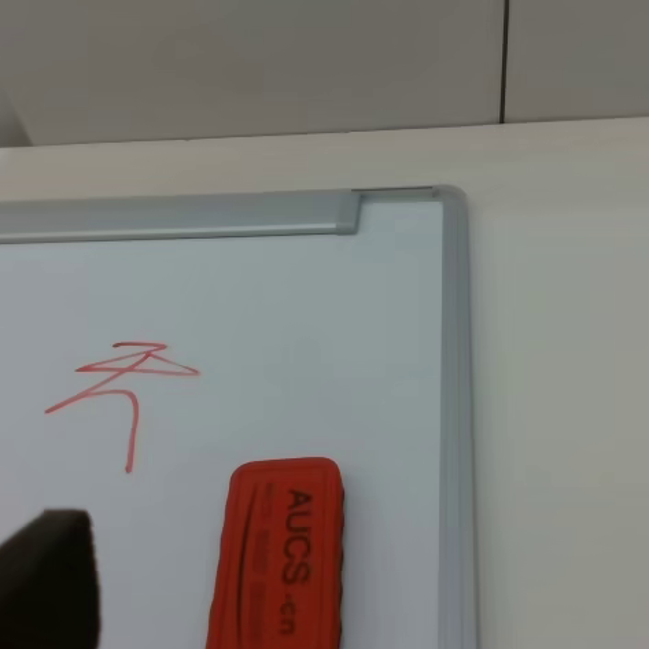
**Distance of the eraser from the gripper fingertips in centimeters?**
28.5 centimetres.

